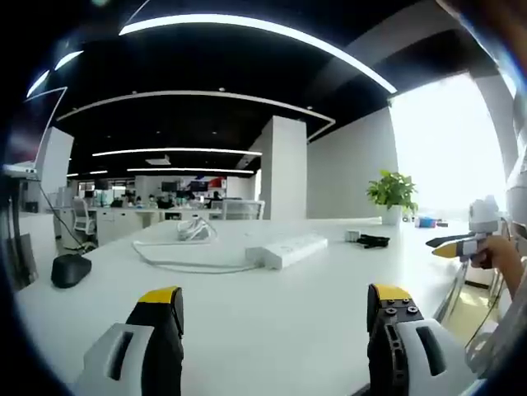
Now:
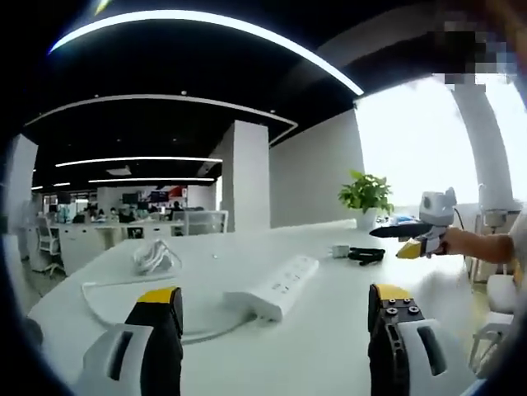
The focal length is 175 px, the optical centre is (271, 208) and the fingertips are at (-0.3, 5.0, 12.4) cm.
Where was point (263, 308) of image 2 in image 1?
[269, 258]
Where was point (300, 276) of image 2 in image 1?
[307, 245]
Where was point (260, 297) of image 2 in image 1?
[269, 250]
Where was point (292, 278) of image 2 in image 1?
[300, 245]
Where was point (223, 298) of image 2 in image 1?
[244, 254]
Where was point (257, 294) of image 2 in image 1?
[268, 248]
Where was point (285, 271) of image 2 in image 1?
[296, 241]
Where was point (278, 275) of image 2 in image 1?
[290, 242]
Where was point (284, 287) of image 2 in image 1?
[290, 248]
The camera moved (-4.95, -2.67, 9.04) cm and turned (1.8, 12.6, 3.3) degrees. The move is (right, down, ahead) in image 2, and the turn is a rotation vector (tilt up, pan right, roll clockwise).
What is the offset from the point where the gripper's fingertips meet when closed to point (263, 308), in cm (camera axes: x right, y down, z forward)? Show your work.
Match in image 1: (269, 258)
Lens distortion: too large to triangulate
Depth by eye ≈ 19.3 cm
Right of the camera ≈ -1.1 cm
Down from the camera ≈ 12.5 cm
From the fingertips = (right, down, depth) − fingertips = (-1.1, 12.5, 19.3) − (-0.3, 5.0, 12.4) = (-0.8, 7.5, 6.9) cm
Between the fingers? no
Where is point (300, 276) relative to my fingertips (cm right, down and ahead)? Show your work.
Match in image 1: (307, 245)
Lens distortion: small
With the camera's turn undone = (307, 245) rotated by (-1.8, -12.6, -3.3) degrees = (270, 249)
Disparity in x = 270 − 300 = -30 px
Pixels from centre = 270 − 271 = -1 px
Depth = (focal length × move right − pixels from centre × move ahead) / disparity = (175 × (-4.95) − (-1) × 9.04) / (-30) = (-866.25 − (-9.04)) / (-30) = -857.21 / (-30) = 28.6 cm
Right of the camera ≈ 5.1 cm
Down from the camera ≈ 12.0 cm
From the fingertips = (right, down, depth) − fingertips = (5.1, 12.0, 28.6) − (-0.3, 5.0, 12.4) = (5.4, 7.0, 16.2) cm
Between the fingers? no
